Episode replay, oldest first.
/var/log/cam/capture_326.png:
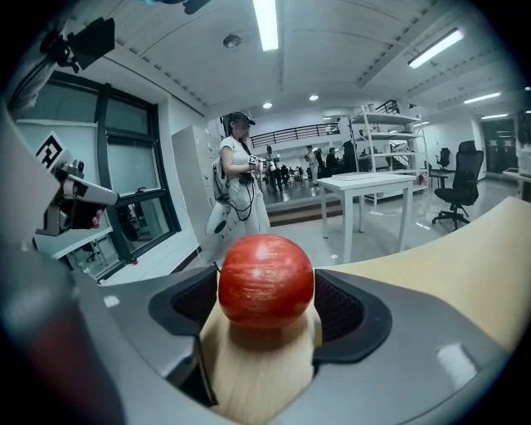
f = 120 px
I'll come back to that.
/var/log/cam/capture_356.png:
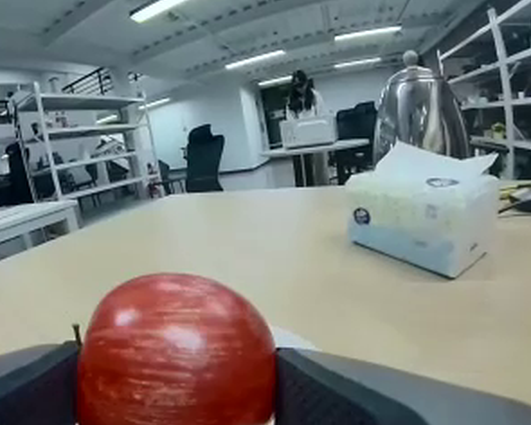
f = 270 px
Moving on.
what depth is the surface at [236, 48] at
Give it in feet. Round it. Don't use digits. sixteen feet
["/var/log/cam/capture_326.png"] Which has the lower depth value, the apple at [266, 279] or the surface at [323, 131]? the apple at [266, 279]
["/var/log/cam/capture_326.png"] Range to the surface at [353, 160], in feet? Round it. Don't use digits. eight feet
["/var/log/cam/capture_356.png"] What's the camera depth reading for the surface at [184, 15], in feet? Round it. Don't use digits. eleven feet
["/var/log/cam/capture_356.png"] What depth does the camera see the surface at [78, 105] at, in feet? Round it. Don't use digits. nine feet
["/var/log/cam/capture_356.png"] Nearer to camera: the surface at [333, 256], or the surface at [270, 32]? the surface at [333, 256]
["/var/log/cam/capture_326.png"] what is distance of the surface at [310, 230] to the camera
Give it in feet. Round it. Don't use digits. six feet
